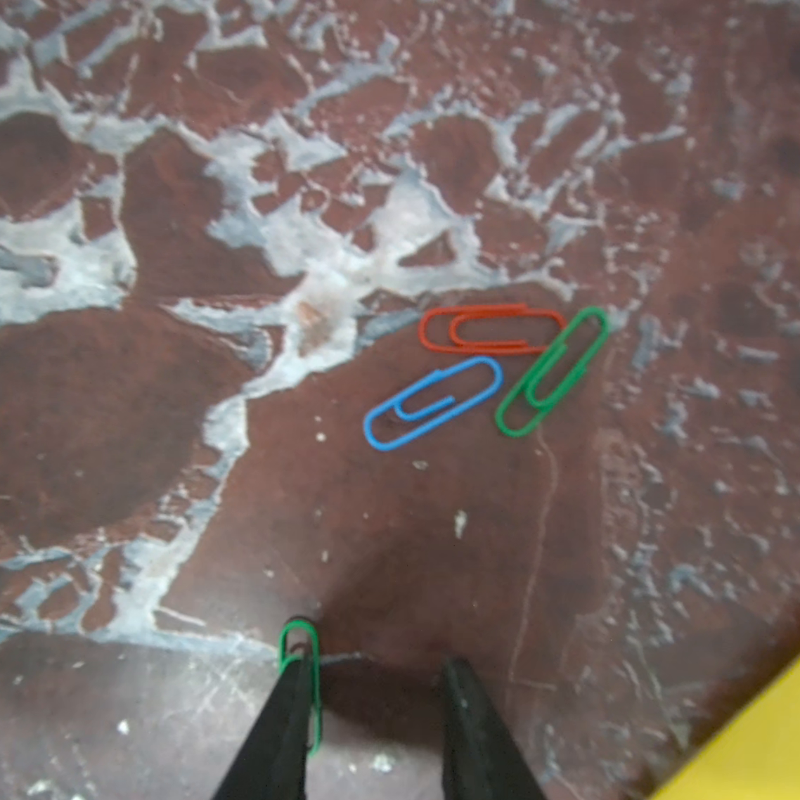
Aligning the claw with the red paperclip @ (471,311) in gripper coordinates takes 1.8 cm to the right and 6.4 cm up.
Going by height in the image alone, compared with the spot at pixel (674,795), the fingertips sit higher.
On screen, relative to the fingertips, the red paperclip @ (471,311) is higher.
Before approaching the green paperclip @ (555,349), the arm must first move 3.4 cm to the right and 5.8 cm up.
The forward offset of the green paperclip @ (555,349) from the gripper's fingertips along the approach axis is 2.3 cm.
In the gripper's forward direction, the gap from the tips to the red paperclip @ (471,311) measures 2.8 cm.
